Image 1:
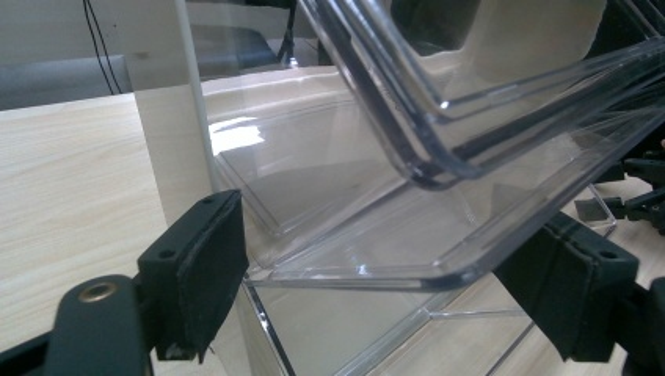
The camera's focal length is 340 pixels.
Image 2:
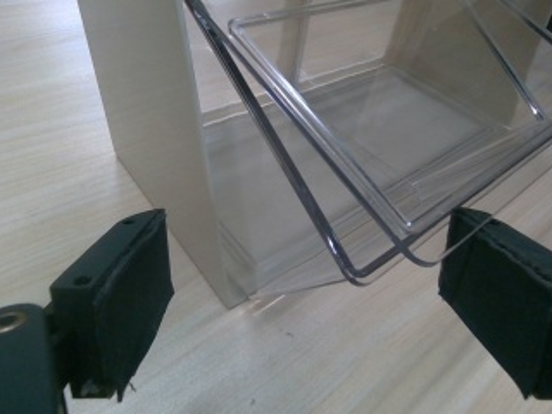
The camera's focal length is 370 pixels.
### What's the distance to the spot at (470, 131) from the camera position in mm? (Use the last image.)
about 287 mm

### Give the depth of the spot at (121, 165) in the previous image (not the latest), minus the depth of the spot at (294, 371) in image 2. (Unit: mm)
164 mm

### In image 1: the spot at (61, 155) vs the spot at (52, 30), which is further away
the spot at (52, 30)

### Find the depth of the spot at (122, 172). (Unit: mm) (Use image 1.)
about 307 mm

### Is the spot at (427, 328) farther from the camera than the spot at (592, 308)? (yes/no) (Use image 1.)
yes

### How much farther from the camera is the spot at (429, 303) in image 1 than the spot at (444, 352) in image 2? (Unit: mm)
94 mm

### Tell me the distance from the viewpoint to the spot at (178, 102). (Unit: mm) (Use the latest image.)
about 120 mm

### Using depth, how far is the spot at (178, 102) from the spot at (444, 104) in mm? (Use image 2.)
about 260 mm

